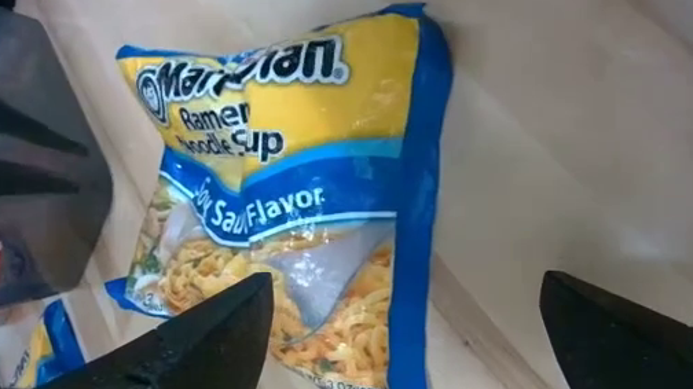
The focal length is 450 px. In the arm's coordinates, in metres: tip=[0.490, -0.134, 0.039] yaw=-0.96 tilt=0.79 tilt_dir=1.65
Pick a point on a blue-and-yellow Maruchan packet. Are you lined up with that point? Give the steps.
Blue-and-yellow Maruchan packet: at (297, 120)
Going straight down, the gripper lands at: (477, 284)
Error right in the picture ≈ -0.039 m
Error up in the picture ≈ 0.048 m
Picture right, in the arm's axes = (cos(yaw), sin(yaw)) = (cos(-0.96), sin(-0.96)) = (0.574, -0.819)
Picture up, in the arm's axes = (-sin(yaw), cos(yaw)) = (0.819, 0.574)
Move = error right · picture right + error up · picture up = -0.039 · (0.574, -0.819) + 0.048 · (0.819, 0.574) = (0.017, 0.059) m
New position = tip + move = (0.490, -0.134) + (0.017, 0.059) = (0.507, -0.075) m
Length of the move = √(0.017² + 0.059²) = 0.061 m
Lined up (within 0.02 m)? 0.061 ≥ 0.02, so no
